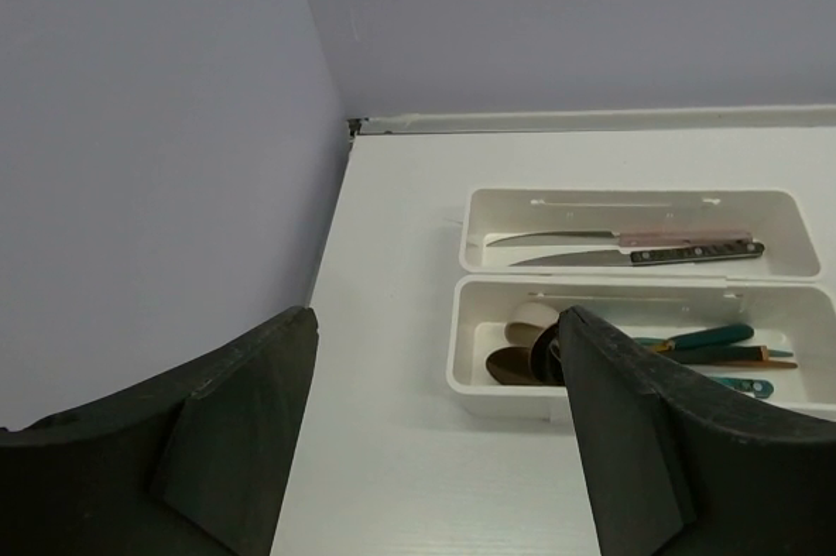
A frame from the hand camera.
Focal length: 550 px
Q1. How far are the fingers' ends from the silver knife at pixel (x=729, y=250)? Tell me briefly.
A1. 16.2 inches away.

